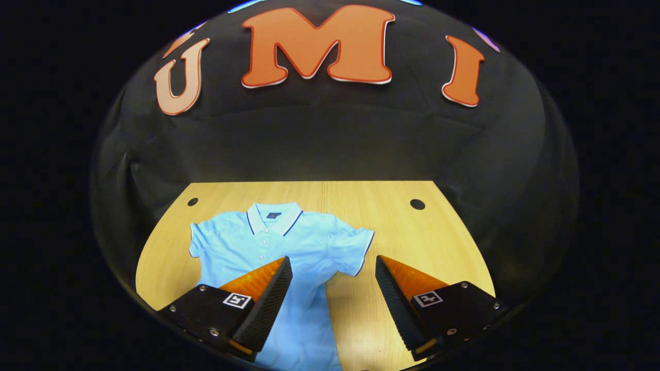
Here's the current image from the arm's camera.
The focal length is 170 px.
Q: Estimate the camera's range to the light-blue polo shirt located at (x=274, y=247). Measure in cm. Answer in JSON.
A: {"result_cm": 34.8}
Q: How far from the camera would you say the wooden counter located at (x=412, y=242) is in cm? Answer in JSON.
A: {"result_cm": 34.9}
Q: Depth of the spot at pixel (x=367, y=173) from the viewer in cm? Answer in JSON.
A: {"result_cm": 56.0}
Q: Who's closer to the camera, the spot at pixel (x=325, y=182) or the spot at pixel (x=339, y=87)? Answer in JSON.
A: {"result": "spot at pixel (x=339, y=87)"}
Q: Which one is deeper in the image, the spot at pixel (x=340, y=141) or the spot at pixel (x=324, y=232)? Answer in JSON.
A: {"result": "spot at pixel (x=340, y=141)"}
